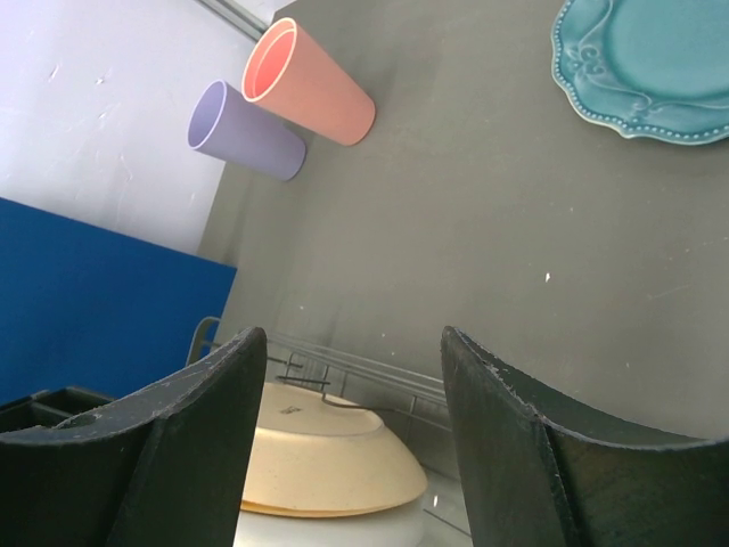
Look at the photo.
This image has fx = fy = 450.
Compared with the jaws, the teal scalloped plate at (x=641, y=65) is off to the right.
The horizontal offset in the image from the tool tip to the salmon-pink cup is 6 cm left.
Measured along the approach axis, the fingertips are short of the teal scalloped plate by 22 cm.
